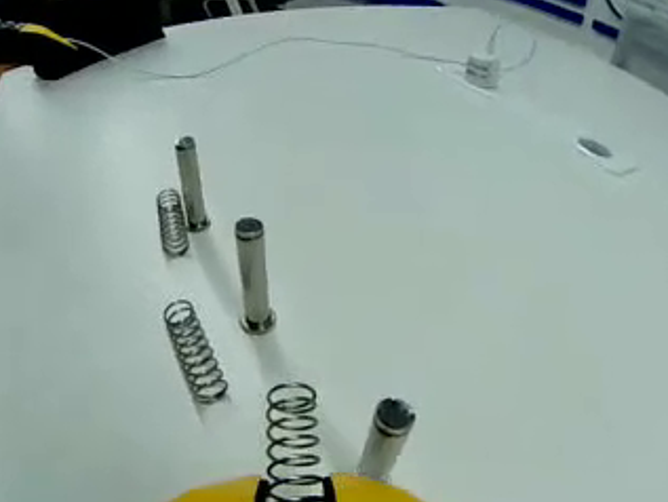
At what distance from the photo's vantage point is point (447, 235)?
0.890 ft

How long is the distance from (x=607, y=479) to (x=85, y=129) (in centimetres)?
48.3

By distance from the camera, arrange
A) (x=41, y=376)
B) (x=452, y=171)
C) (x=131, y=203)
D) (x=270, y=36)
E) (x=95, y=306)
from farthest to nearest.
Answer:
1. (x=270, y=36)
2. (x=452, y=171)
3. (x=131, y=203)
4. (x=95, y=306)
5. (x=41, y=376)

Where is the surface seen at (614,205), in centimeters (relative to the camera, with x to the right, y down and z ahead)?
(23.8, -4.0, 32.2)

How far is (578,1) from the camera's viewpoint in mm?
1723

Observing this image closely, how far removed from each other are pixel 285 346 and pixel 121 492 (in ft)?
0.322

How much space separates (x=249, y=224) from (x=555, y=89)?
0.563 meters

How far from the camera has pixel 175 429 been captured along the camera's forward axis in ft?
0.533

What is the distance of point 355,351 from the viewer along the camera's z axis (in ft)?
0.658

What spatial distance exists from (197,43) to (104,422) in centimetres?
61.5

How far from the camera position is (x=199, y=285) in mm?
225

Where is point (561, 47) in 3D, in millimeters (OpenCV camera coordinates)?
(523, -462, 838)

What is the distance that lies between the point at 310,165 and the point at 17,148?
0.974ft

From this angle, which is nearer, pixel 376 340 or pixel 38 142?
pixel 376 340

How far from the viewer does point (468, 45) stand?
2.249 feet

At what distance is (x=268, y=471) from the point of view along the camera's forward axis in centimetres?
15.0

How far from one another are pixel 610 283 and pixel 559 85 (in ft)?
1.495

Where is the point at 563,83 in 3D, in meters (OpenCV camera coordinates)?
(0.360, -0.261, 0.590)

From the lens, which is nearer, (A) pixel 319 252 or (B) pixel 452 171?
(A) pixel 319 252

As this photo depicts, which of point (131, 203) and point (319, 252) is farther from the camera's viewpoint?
point (131, 203)

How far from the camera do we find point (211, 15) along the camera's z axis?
2128 millimetres

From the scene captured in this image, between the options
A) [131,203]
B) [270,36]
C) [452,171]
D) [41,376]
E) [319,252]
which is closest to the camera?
[41,376]

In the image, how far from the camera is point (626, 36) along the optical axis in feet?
2.539
